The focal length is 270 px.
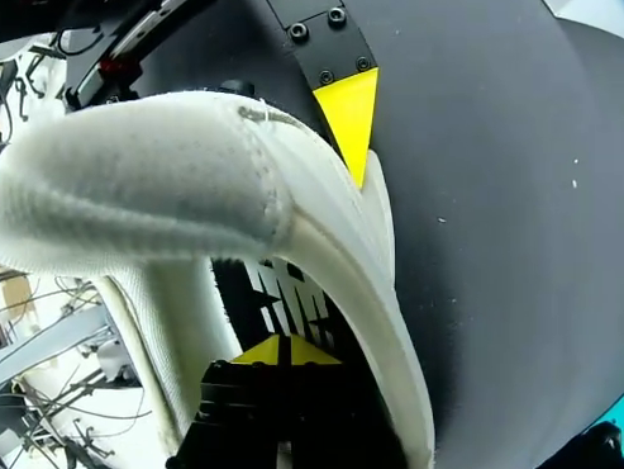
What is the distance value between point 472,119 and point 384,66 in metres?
0.05

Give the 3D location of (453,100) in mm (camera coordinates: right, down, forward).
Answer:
(71, -65, 106)

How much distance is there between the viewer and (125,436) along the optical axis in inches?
50.06

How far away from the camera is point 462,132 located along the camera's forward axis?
0.354 feet

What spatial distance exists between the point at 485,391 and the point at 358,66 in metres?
0.19

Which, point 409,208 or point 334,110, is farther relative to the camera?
point 409,208

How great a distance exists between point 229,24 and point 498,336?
23.7 cm

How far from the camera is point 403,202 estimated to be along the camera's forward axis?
0.12 metres

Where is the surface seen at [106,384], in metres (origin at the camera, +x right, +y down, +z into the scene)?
(-0.706, 0.531, 0.621)

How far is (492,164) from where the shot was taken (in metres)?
0.11

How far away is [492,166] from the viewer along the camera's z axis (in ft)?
0.35

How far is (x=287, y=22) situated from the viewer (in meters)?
0.06

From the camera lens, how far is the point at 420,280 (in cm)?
12.2

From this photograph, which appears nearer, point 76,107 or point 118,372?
point 76,107

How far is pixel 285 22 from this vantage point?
6.3 cm

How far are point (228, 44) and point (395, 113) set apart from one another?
0.10m

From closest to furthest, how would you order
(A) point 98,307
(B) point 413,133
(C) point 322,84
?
(C) point 322,84 < (B) point 413,133 < (A) point 98,307

